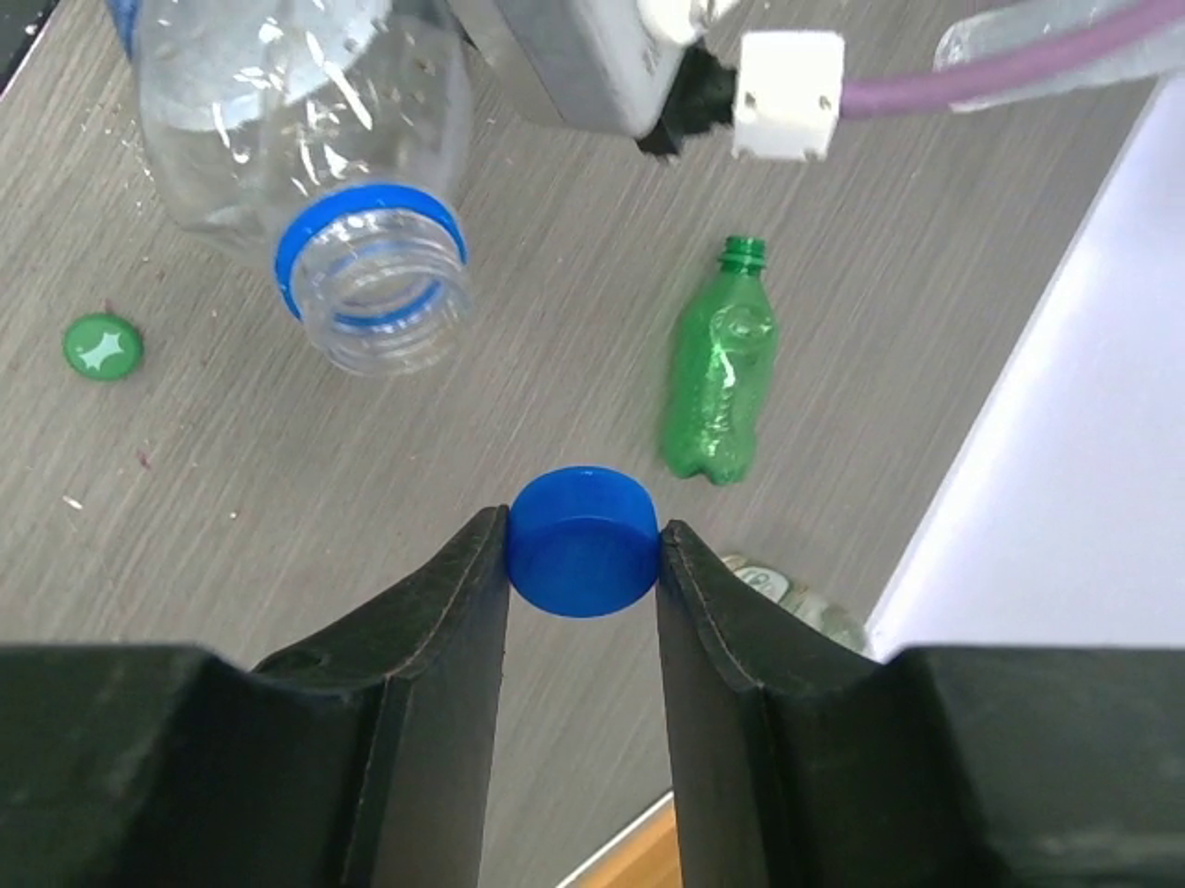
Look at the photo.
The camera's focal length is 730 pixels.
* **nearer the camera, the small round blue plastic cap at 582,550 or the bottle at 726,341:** The small round blue plastic cap.
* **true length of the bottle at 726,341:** 15.2 centimeters.
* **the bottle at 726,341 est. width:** 6.2 centimeters.
